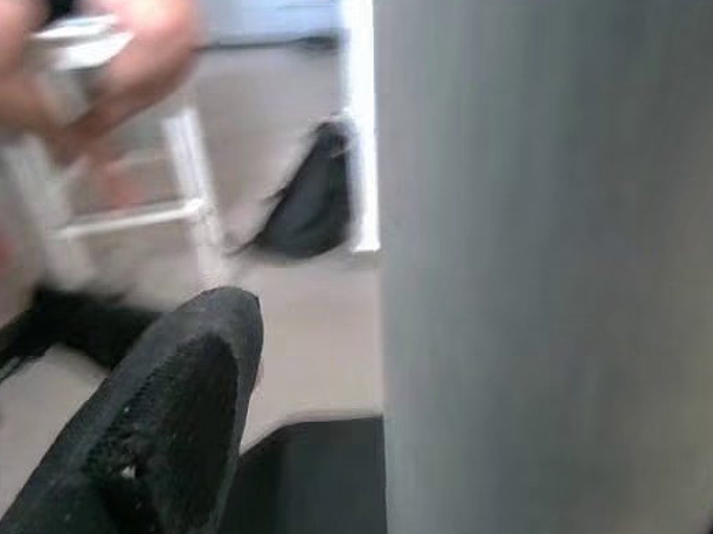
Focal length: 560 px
The stool at (84, 48) lies at roughly 0.917 meters from the camera.
In this photo, of the point at (129, 377) and the point at (497, 210), the one closer to the camera is the point at (497, 210).
The distance between the lens and the leg at (579, 248) is 0.049 meters.
The point at (616, 282) has a depth from the camera of 0.050 meters.
In this image, the depth of the point at (153, 369) is roughly 0.072 meters.
The distance from the camera to the point at (151, 448) is 0.063 meters.
The range from the camera to the point at (512, 505) is 0.064 meters.
Going straight from the point at (616, 282) to the stool at (84, 48) covers 1.057 meters.
